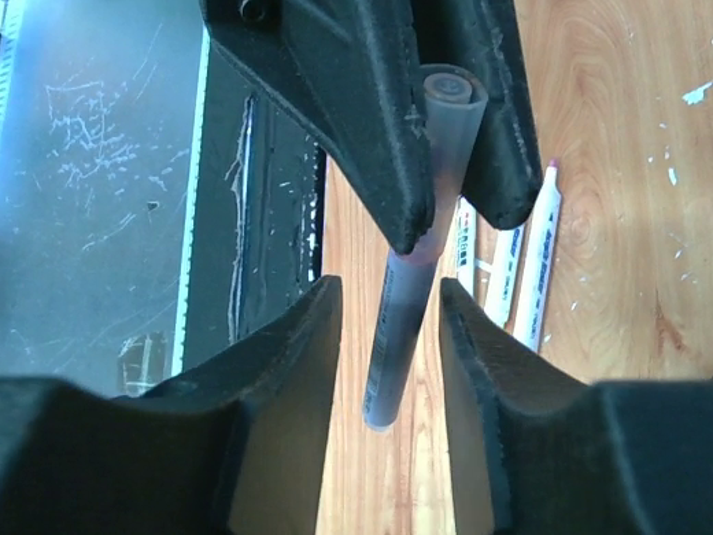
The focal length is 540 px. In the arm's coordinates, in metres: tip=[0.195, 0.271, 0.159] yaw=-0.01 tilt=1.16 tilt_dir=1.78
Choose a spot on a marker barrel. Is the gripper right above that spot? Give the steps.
Marker barrel: at (414, 287)
Spot straight below the gripper: (525, 319)
Gap right in the image ≈ 0.022 m (as if seen from straight overhead; perspective puts the point's pixel left of the landing spot)
Gap up in the image ≈ -0.003 m
Image right, in the arm's axes = (cos(yaw), sin(yaw)) = (cos(-0.01), sin(-0.01)) = (1.000, -0.010)
Image up, in the arm's axes = (-sin(yaw), cos(yaw)) = (0.010, 1.000)
Move = gap right × image right + gap up × image up = 0.022 × (1.000, -0.010) + (-0.003) × (0.010, 1.000) = (0.022, -0.003) m
New position = tip + move = (0.195, 0.271) + (0.022, -0.003) = (0.217, 0.268) m
Distance to move = √(0.022² + (-0.003)²) = 0.022 m
Lined up (within 0.02 m)? 0.022 ≥ 0.02, so no
